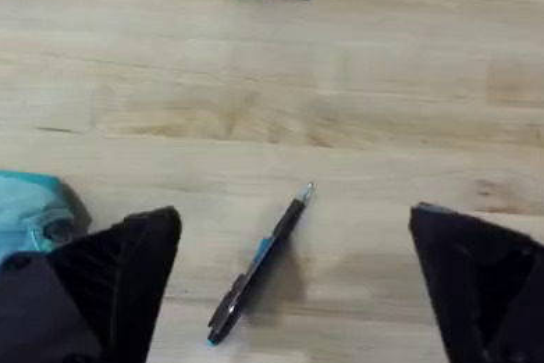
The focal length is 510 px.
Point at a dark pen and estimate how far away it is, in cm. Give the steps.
Position in the image: (244, 291)
Opposite edges: (209, 342), (314, 185)
Apparent size = √((314 - 209)² + (342 - 185)²) = 189 px
Actual size ≈ 14.6 cm
Depth = focal length × actual size / apparent size = 510 × 14.6 / 189 = 39.4 cm
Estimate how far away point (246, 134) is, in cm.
42.5
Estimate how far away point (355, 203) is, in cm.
40.9
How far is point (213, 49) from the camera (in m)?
0.443
